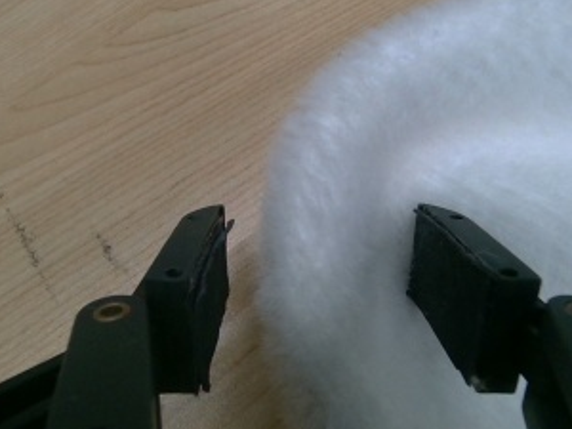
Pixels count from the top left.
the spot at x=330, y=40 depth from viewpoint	14.5 centimetres
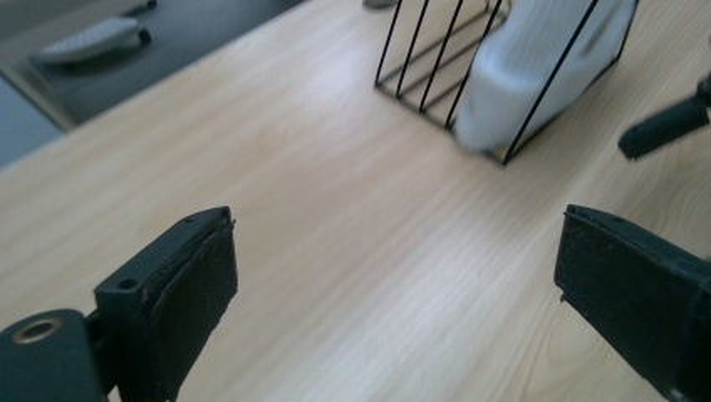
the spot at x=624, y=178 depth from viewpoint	28.7 centimetres
